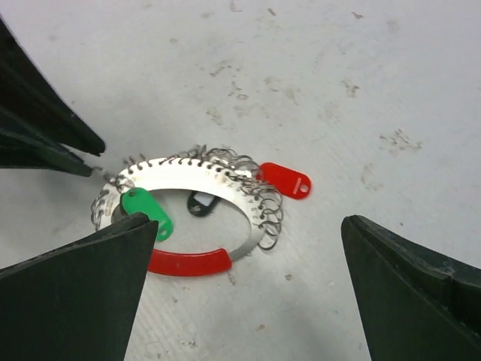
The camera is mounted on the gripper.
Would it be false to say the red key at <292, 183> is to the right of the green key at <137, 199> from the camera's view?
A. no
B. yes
A. no

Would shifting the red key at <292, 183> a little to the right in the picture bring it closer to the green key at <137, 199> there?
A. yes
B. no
B. no

